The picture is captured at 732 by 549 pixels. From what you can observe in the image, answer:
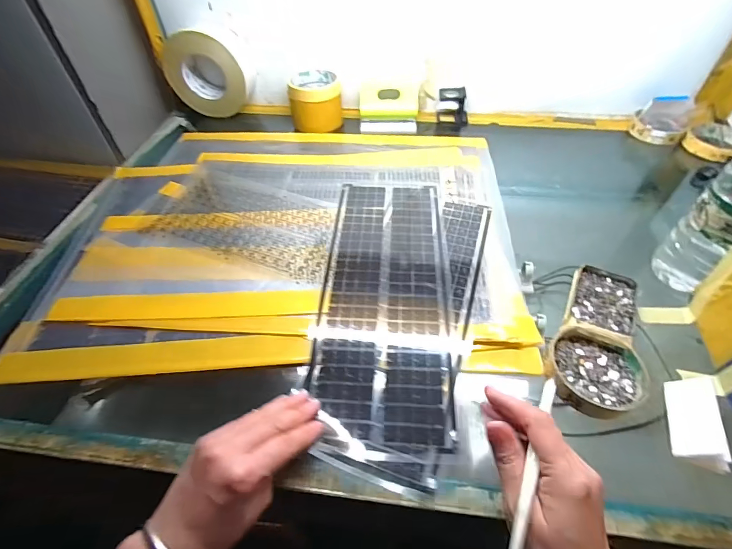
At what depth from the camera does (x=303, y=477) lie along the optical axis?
1.016ft

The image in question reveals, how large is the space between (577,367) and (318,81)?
24.11 inches

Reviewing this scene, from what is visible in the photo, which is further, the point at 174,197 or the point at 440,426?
the point at 174,197

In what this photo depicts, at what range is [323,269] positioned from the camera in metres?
0.45

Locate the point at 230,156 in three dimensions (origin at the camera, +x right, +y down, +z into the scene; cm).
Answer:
(-22.3, -19.4, 62.0)

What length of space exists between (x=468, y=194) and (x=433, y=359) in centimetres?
27.7

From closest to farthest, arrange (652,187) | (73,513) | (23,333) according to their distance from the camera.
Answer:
1. (23,333)
2. (73,513)
3. (652,187)

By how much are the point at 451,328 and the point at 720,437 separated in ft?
0.74

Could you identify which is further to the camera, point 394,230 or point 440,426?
point 394,230

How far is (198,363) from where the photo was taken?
40.2 centimetres

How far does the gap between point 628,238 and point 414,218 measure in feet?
2.01

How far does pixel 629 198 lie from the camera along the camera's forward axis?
2.640ft

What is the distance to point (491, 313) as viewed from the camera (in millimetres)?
396

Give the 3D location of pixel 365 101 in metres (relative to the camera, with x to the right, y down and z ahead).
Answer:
(0.000, -0.298, 0.650)

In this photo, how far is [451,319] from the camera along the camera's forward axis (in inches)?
15.36

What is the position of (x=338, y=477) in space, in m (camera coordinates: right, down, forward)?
(-0.022, 0.166, 0.308)

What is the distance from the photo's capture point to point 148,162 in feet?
2.07

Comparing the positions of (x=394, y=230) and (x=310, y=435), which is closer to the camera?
(x=310, y=435)

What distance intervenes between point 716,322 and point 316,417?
388 millimetres

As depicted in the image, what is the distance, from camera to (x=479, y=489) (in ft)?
0.99

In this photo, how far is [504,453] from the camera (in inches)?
10.45

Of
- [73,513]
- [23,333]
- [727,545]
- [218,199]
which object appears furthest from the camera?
[73,513]

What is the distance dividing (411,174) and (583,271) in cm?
27.3
